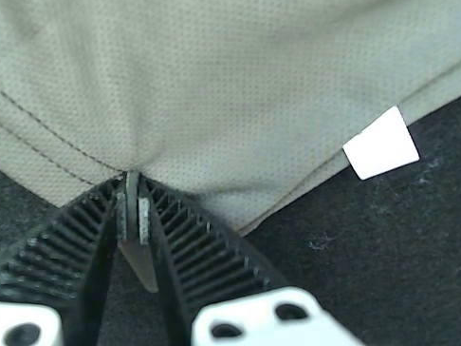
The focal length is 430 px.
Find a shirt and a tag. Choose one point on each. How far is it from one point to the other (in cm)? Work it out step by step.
Shirt: at (212, 32), depth ≈ 13.4 cm
Tag: at (380, 143), depth ≈ 14.5 cm
Difference across the image ≈ 6.7 cm
Depth difference = 14.5 − 13.4 = 1.1 cm
Distance = √(difference across the image² + depth difference²) = √(6.7² + 1.1²) = 6.8 cm
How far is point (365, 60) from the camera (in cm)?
13.8
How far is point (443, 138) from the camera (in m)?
0.13
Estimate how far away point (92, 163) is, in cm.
14.5
